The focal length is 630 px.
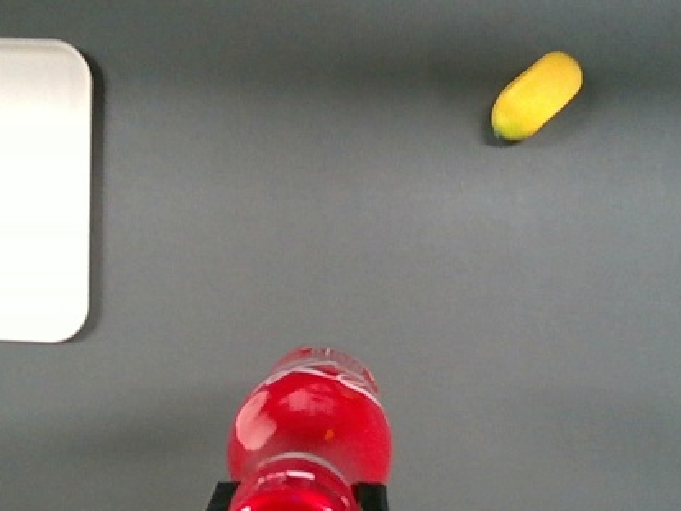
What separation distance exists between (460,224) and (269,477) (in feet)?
1.545

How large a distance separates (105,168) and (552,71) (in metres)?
0.391

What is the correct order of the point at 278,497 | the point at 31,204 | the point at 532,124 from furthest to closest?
the point at 31,204
the point at 532,124
the point at 278,497

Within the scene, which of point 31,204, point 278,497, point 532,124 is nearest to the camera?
point 278,497

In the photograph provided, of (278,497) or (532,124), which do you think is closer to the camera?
(278,497)

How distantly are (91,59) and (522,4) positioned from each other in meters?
0.384

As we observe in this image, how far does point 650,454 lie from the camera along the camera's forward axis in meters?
0.571

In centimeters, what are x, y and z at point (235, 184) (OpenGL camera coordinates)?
(-9.4, 6.2, -57.1)

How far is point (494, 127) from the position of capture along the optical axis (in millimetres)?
550

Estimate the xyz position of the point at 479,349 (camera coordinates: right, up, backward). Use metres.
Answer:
(0.126, -0.085, -0.571)

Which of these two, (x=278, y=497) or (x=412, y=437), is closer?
(x=278, y=497)

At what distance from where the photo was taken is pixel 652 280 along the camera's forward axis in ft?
1.872

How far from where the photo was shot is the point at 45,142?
0.569 meters

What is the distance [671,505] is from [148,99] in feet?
1.984

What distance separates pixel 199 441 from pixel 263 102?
312mm

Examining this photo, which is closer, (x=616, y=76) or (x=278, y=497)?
(x=278, y=497)

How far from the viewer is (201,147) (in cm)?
57.1

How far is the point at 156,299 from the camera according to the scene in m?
0.571

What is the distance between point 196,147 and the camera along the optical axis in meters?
0.571

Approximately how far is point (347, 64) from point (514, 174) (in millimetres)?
177

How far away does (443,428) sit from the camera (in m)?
0.571

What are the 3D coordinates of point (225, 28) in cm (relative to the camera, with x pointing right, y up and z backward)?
(-10.2, 19.9, -57.0)

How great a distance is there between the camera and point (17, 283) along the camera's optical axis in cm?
56.9
